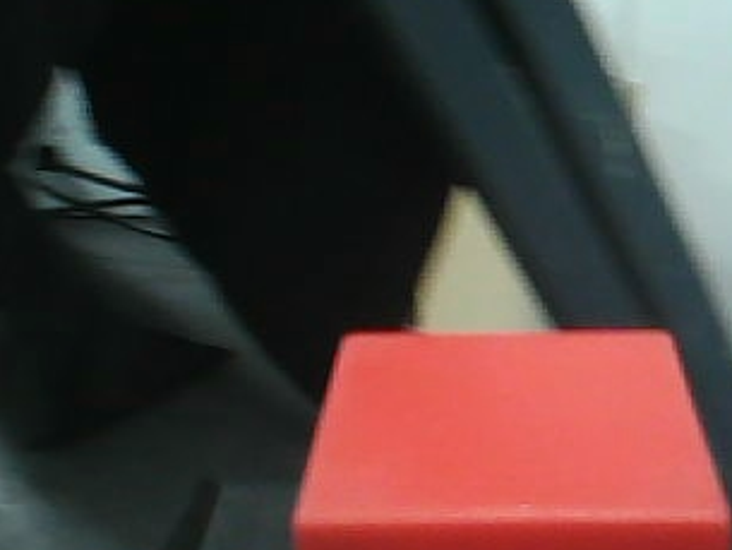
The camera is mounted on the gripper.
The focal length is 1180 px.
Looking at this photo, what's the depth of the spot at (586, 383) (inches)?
Approximately 3.9 in
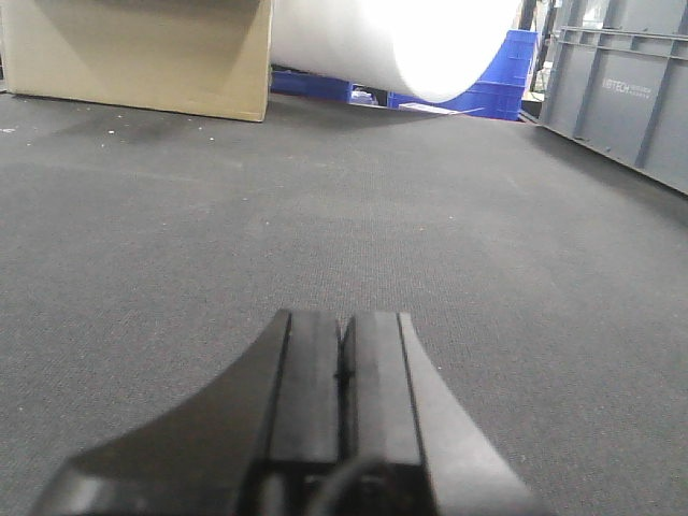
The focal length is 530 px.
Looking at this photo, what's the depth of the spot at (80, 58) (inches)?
Approximately 36.6 in
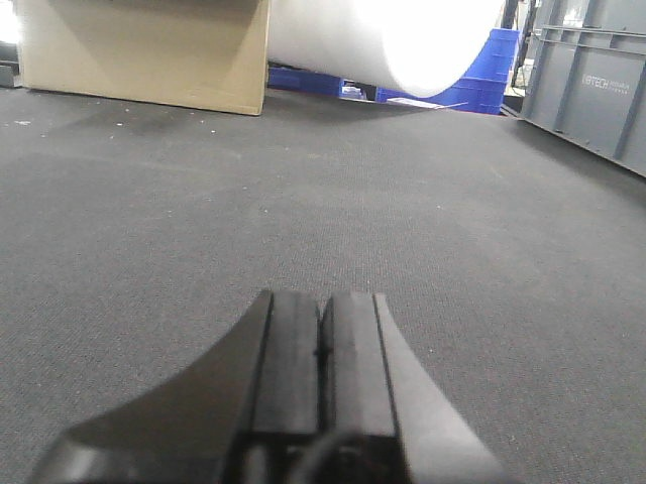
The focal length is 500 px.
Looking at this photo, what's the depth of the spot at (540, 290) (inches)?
Approximately 17.5 in
